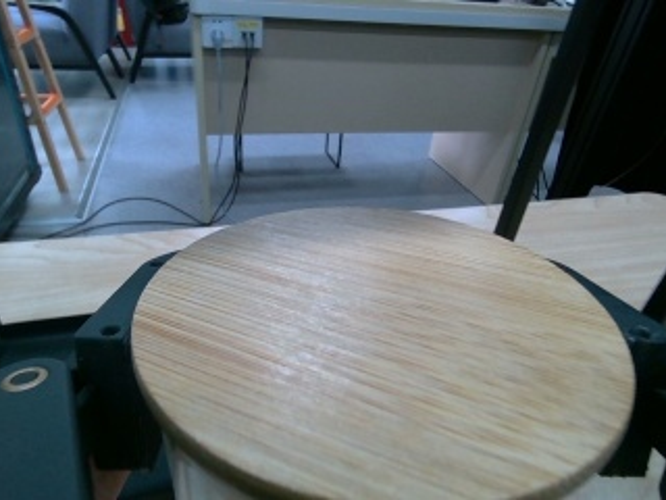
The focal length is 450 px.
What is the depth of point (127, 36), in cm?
338.2
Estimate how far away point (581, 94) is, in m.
1.241
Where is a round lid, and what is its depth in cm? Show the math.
Location: (379, 359)
Opposite edges: (134, 353), (627, 353)
Size in the image = 627 - 134 = 493 px
True size ~ 7.5 cm
Distance from the camera = focal length * true size / size in the image = 450 * 7.5 / 493 = 6.8 cm
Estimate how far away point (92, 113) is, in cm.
249.4
